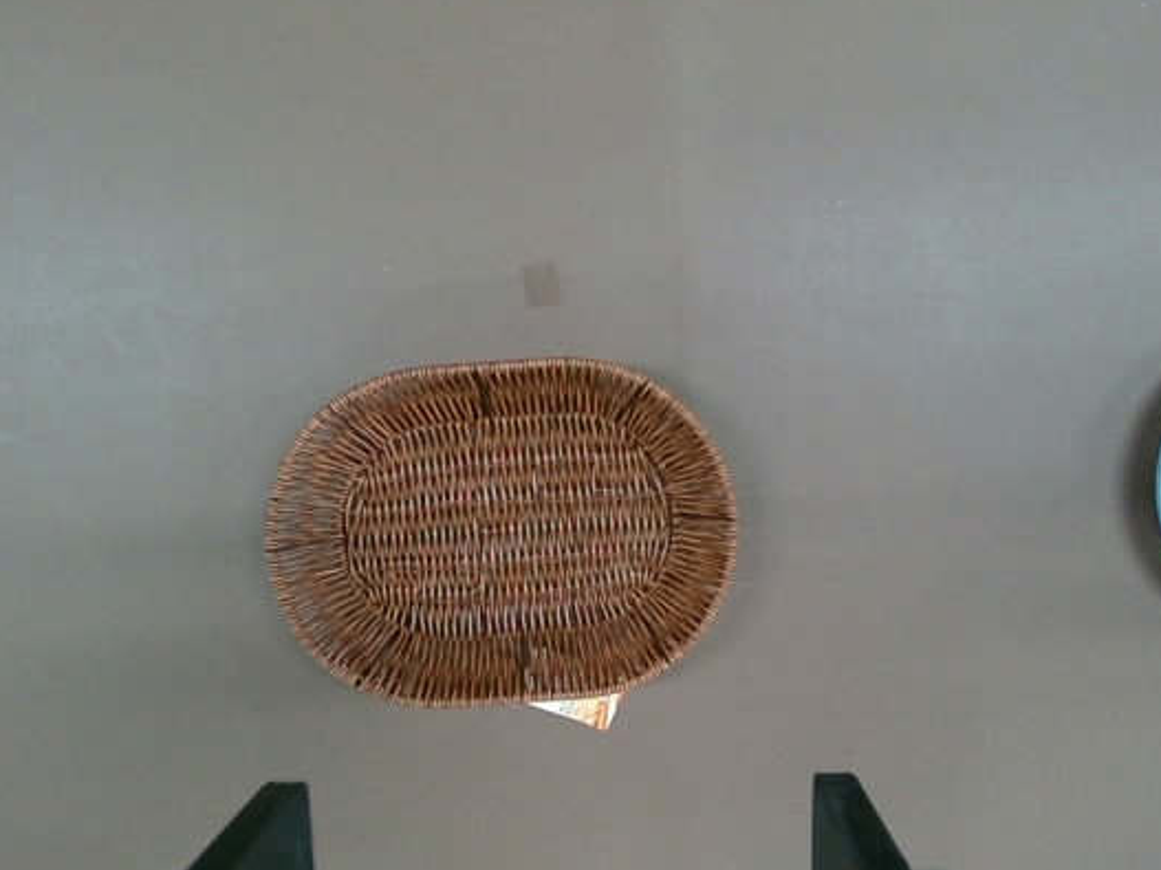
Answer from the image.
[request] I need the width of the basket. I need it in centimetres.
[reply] 30.2
